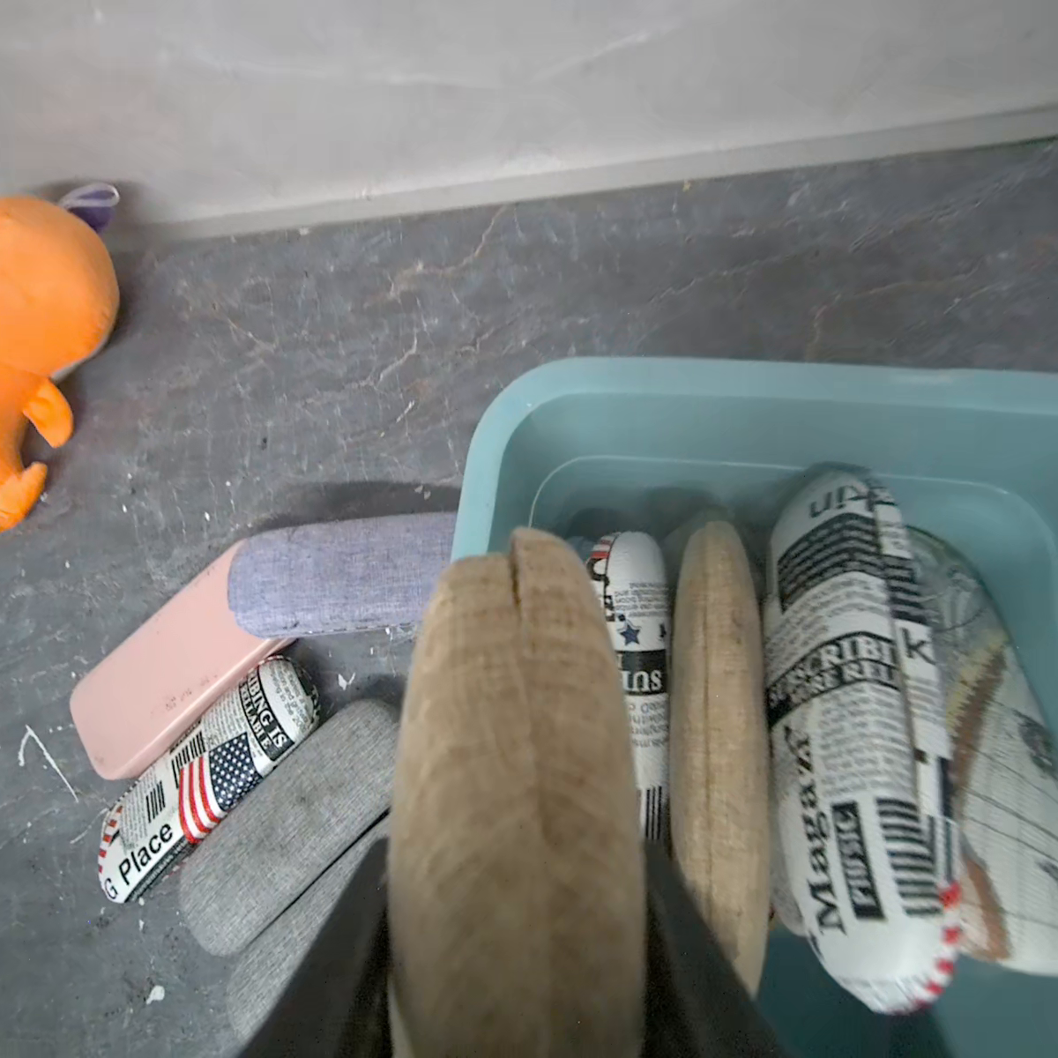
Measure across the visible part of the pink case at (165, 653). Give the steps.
Actual size ≈ 7.0 cm
Edges: (141, 626), (210, 705)
Size in the image = √((210 − 141)² + (705 − 626)²) = 105 px
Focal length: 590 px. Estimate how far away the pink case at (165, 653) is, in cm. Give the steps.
Depth = focal length × actual size / size in the image = 590 × 7.0 / 105 = 39.3 cm
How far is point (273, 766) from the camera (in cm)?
35.2
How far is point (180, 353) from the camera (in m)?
0.472
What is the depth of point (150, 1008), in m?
0.363
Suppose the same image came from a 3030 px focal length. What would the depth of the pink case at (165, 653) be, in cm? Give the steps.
Depth = focal length × actual size / size in the image = 3030 × 7.0 / 105 = 202.0 cm
